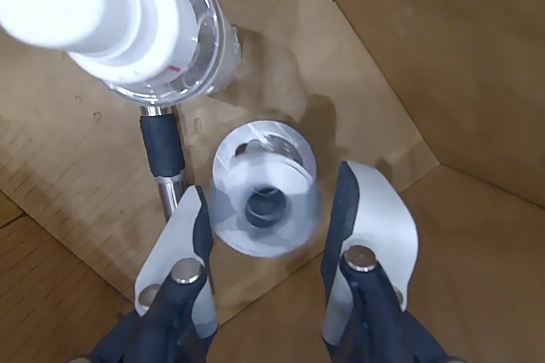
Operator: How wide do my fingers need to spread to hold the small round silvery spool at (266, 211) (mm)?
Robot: 45
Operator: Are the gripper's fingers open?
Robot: Yes, the gripper's fingers are spread apart.
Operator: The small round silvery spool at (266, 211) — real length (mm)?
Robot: 65
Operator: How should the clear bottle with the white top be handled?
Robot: Gently, keeping it upright.
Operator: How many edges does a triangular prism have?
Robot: A triangular prism has nine edges.
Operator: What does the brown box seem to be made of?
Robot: It seems to be made of cardboard.
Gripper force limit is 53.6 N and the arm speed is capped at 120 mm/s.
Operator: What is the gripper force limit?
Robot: The gripper force limit is 53.6 N.
